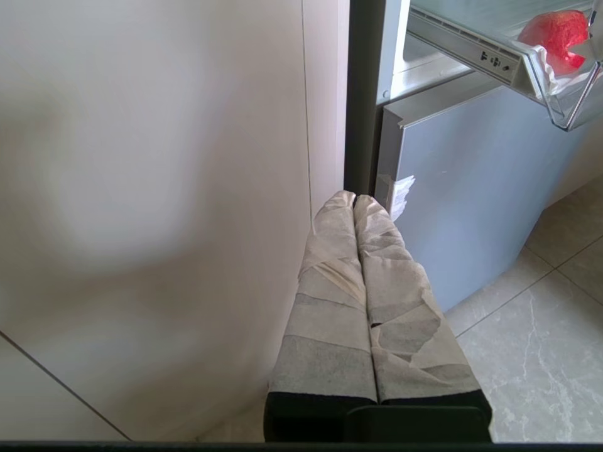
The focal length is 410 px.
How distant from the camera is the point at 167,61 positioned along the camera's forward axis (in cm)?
40.1

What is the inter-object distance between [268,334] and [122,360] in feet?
0.957

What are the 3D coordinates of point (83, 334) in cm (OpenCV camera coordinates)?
(-29.0, 14.5, 55.3)

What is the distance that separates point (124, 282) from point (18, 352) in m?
0.147

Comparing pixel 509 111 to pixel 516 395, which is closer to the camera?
pixel 509 111

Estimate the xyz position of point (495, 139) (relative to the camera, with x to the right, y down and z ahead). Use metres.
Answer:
(0.330, -0.148, 0.687)

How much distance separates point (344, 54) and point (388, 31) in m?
0.060

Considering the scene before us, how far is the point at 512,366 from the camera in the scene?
3.537 ft

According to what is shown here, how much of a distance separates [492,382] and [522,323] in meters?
0.217

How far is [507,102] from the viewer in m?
0.637

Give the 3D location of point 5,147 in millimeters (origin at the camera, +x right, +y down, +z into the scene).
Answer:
(-261, -69, 370)

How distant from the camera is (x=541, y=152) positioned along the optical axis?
0.825 m

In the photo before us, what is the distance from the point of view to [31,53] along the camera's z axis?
1.116 feet

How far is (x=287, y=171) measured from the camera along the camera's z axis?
585mm

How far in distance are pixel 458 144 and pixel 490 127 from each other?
7.4cm

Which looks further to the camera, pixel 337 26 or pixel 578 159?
pixel 578 159

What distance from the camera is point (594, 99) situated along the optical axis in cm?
41.6

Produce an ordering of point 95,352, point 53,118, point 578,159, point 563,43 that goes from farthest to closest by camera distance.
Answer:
point 578,159 → point 95,352 → point 563,43 → point 53,118

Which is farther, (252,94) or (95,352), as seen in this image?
(95,352)

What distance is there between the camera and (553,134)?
799 millimetres

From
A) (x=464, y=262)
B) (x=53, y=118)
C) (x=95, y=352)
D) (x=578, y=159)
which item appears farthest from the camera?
(x=578, y=159)

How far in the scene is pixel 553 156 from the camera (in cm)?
86.9

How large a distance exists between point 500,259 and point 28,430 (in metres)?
1.107
